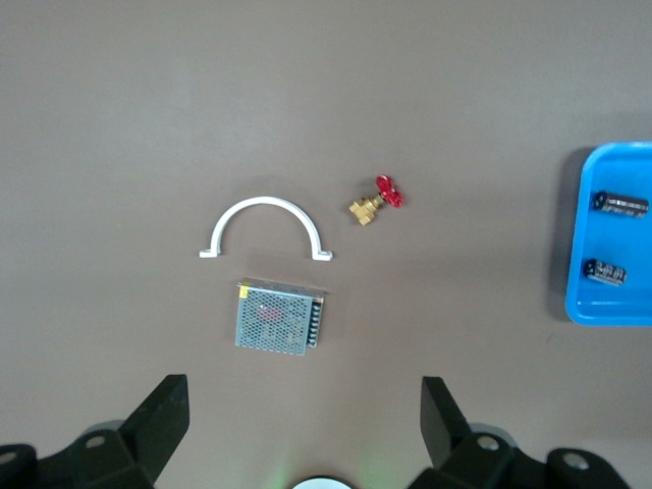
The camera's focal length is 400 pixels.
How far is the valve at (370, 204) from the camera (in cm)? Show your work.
Real size ~ 7.2 cm
Opposite edges: (355, 217), (395, 186)
Size in pixels = sqrt((395 - 355)**2 + (217 - 186)**2) = 51 px
Distance = focal length * real size / size in pixels = 400 * 7.2 / 51 = 56.5 cm
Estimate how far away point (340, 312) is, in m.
0.63
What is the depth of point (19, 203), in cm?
61.7
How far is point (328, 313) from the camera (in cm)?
63.2
